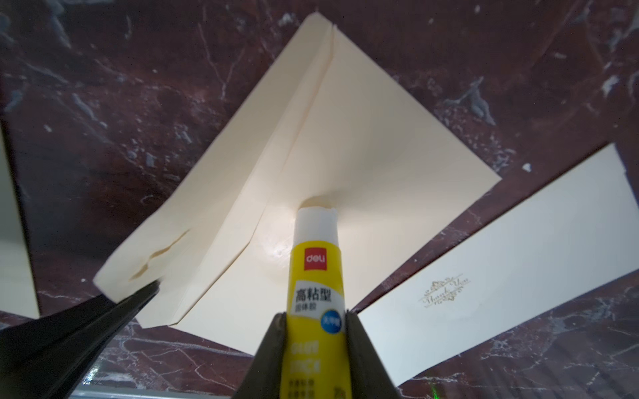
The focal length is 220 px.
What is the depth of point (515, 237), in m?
0.138
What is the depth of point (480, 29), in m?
0.087
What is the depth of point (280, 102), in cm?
9.9
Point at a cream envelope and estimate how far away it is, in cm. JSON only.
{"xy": [329, 137], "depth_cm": 10.7}
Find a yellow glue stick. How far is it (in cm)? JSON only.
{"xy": [316, 367], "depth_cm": 7.2}
